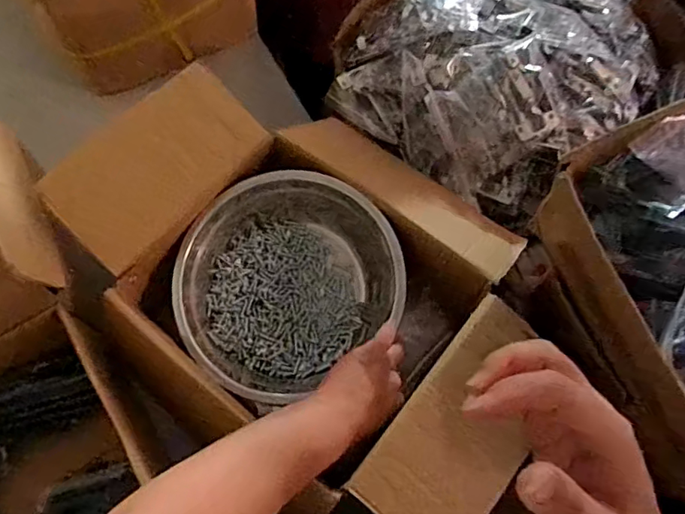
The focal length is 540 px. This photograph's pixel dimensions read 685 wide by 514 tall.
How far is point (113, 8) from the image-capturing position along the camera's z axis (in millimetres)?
676

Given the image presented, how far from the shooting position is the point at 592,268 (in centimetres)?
51.8

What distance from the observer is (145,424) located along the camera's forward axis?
0.577 metres

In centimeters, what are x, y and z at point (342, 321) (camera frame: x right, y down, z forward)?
(-0.1, 7.5, 63.4)

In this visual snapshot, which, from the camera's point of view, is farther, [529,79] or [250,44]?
[250,44]

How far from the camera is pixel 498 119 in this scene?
25.56 inches

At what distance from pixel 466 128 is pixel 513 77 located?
0.082 m

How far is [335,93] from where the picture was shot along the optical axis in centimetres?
73.2

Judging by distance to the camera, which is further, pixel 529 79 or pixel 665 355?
pixel 529 79

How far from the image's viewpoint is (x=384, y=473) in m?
0.495

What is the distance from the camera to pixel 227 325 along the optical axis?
0.610 meters

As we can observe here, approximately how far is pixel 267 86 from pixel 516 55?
358mm

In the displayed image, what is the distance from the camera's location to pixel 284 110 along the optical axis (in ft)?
2.650

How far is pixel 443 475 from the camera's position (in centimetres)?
48.2

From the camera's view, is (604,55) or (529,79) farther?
(604,55)

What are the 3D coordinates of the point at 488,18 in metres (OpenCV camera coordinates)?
(0.194, -0.318, 0.719)

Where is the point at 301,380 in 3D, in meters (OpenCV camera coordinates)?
(-0.046, 0.136, 0.596)

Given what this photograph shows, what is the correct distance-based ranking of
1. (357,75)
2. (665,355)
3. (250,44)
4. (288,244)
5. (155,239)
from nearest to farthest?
(665,355), (155,239), (288,244), (357,75), (250,44)

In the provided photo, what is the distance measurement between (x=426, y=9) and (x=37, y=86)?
642mm

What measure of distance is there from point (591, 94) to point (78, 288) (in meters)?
0.664

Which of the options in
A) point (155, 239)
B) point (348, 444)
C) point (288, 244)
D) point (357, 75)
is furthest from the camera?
point (357, 75)

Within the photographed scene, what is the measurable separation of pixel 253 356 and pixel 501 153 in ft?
1.257

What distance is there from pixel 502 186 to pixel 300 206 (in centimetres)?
25.9
